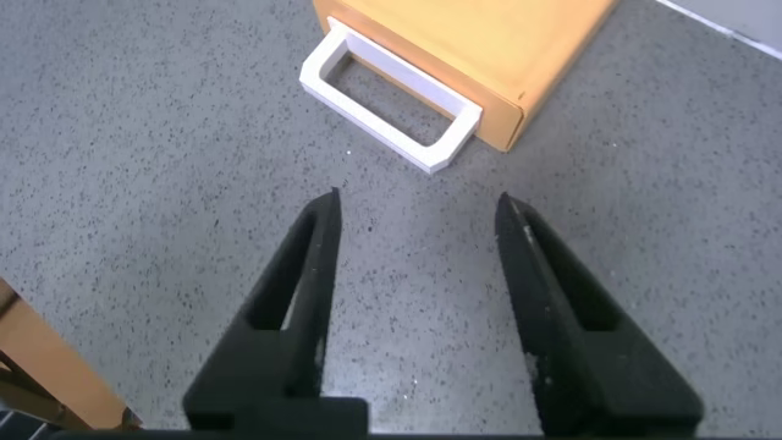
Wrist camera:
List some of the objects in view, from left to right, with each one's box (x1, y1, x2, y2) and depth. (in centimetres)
- brown cardboard box: [0, 279, 126, 429], 37.9 cm
- orange box: [314, 0, 616, 152], 27.4 cm

